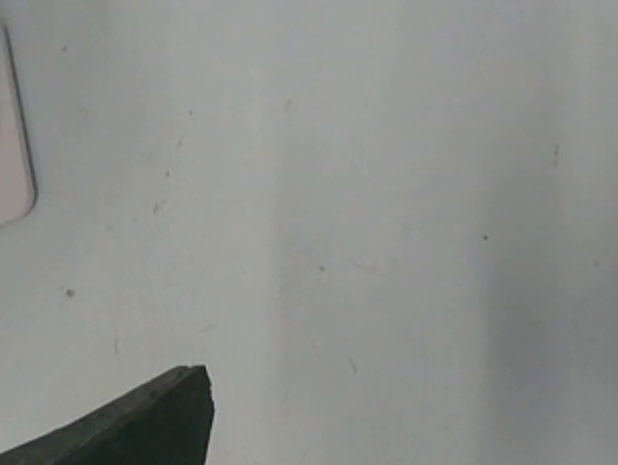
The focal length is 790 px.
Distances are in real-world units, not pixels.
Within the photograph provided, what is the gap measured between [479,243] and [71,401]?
0.20m

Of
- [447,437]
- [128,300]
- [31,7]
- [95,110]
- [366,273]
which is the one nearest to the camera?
[447,437]

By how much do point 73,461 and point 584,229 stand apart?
9.12 inches

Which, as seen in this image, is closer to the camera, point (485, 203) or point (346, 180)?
point (485, 203)

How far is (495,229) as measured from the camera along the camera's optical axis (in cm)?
30.3

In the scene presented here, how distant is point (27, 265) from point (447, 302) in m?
0.21

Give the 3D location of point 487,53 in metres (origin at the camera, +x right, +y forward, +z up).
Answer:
(0.073, 0.318, 0.072)

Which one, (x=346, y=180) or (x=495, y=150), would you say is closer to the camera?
(x=495, y=150)

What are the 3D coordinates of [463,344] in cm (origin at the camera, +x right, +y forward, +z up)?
(6.0, 30.0, -4.3)

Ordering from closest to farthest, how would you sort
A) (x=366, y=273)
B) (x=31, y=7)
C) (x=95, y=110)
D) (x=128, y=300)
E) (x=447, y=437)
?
(x=447, y=437)
(x=366, y=273)
(x=128, y=300)
(x=95, y=110)
(x=31, y=7)

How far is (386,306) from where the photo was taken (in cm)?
31.6

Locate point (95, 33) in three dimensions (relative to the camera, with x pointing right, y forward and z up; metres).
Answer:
(-0.099, 0.406, 0.094)

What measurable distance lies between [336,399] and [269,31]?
165 millimetres

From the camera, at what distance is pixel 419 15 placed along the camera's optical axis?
0.33 metres

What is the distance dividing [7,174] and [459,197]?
22.2cm

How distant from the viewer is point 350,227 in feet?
1.08

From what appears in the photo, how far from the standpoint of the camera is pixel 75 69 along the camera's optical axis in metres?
0.41

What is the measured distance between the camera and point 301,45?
0.36 m

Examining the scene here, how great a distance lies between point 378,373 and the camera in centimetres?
31.2

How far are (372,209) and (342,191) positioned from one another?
0.02 m

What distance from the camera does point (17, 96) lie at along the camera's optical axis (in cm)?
41.9

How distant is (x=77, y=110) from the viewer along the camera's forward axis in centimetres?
40.1

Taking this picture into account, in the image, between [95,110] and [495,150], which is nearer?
[495,150]
